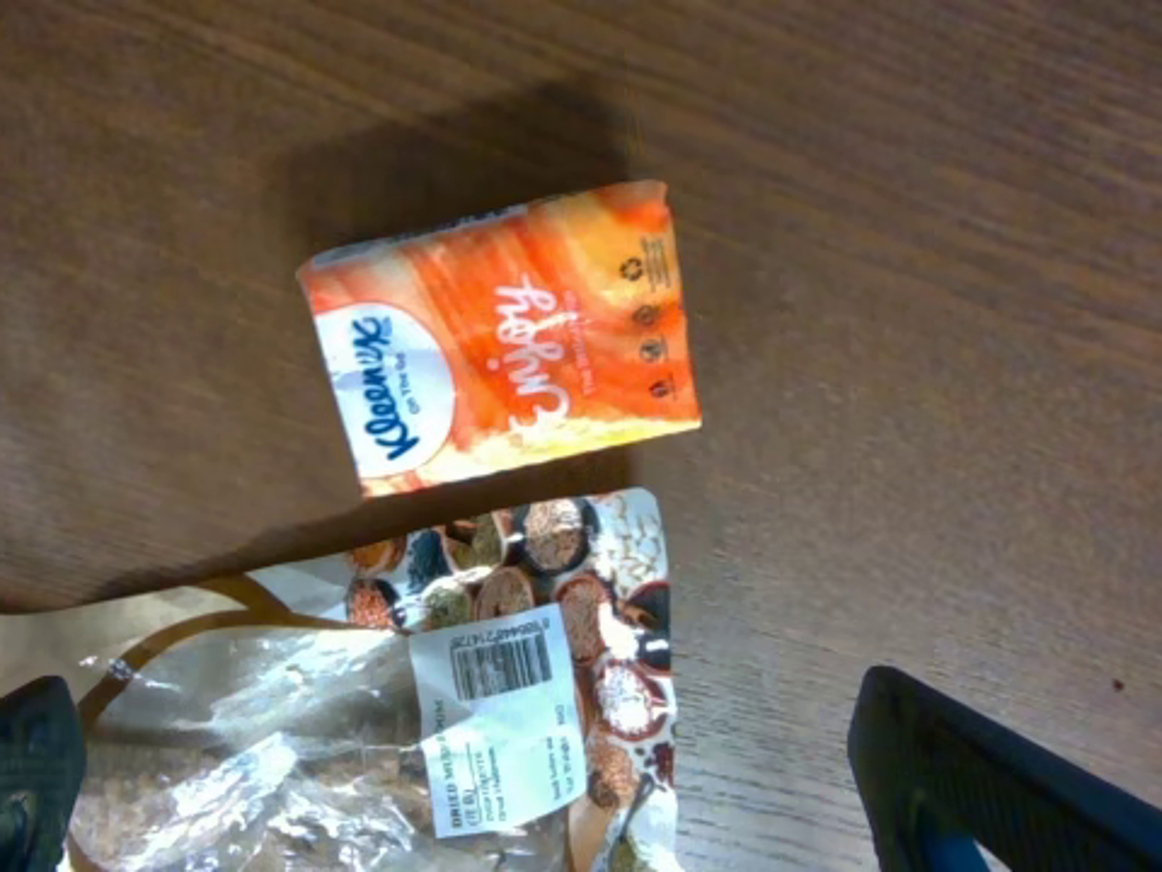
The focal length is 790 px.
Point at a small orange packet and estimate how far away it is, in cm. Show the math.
Position in the image: (499, 318)
Endpoints: (330, 377), (680, 300)
Size in pixels = sqrt((680 - 330)^2 + (377 - 300)^2) = 358 px
Actual size ≈ 7.2 cm
Depth = focal length * actual size / size in pixels = 790 * 7.2 / 358 = 15.9 cm
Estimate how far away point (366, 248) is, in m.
0.164
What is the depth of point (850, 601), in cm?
20.4
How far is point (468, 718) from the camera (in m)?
0.186
